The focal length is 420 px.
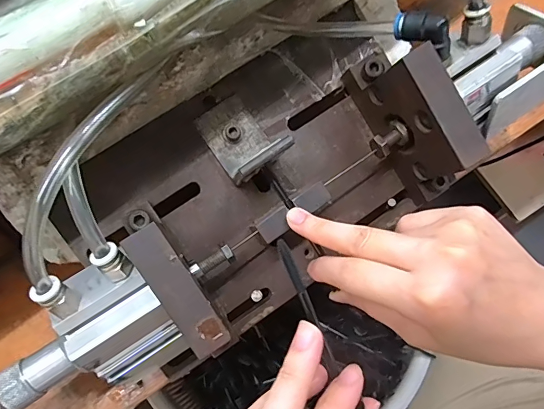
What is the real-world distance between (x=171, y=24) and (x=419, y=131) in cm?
14.8

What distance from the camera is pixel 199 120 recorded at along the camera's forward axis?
0.895ft

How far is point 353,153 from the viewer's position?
0.967 ft

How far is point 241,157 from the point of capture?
0.906ft

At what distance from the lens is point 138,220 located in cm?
24.3

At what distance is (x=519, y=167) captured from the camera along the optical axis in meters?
0.900

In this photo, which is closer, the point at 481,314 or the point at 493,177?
the point at 481,314

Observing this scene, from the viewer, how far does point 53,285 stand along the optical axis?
0.643ft

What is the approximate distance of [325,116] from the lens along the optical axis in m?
0.294

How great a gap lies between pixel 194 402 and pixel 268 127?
0.351m

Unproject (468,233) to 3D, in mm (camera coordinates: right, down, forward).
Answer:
(93, 14, 194)

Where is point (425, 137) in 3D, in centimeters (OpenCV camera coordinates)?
(9.1, -3.8, 24.9)

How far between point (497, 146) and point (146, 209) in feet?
0.919

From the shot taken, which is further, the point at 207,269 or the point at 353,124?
the point at 353,124

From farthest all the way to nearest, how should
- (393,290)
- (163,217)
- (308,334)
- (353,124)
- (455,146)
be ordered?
1. (353,124)
2. (163,217)
3. (455,146)
4. (393,290)
5. (308,334)

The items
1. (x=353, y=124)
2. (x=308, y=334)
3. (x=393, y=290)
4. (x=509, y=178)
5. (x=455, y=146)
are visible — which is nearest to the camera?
(x=308, y=334)

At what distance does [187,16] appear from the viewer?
20.2cm

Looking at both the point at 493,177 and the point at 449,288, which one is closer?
the point at 449,288

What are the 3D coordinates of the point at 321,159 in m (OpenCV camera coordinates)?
(0.034, -0.030, 0.291)

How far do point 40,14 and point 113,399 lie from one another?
0.231 meters

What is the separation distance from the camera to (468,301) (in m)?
0.181

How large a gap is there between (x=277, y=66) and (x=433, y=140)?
4.52 inches
